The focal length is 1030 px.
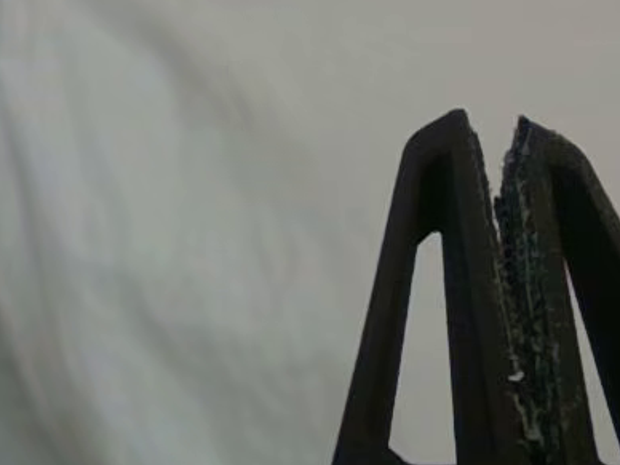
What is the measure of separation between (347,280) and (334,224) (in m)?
0.027

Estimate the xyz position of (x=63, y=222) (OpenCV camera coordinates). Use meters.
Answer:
(-0.108, -0.005, 0.474)

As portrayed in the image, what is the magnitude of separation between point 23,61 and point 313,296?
210 millimetres

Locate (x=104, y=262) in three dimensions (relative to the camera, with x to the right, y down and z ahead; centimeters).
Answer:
(-8.7, 1.3, 45.9)

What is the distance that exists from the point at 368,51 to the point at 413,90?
1.38 inches

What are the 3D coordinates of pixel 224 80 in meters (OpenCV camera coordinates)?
(-0.039, -0.071, 0.491)

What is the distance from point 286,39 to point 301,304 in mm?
145

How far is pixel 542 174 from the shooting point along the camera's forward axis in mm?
125

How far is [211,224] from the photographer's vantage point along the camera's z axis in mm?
454

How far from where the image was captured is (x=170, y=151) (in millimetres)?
482

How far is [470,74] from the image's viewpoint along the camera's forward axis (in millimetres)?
471

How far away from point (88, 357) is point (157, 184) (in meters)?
0.081

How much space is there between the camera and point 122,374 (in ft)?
1.459

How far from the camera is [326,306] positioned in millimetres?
419

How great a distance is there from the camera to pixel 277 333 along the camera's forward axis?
42.2cm

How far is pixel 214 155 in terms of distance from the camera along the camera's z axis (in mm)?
472

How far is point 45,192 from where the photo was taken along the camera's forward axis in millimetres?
486
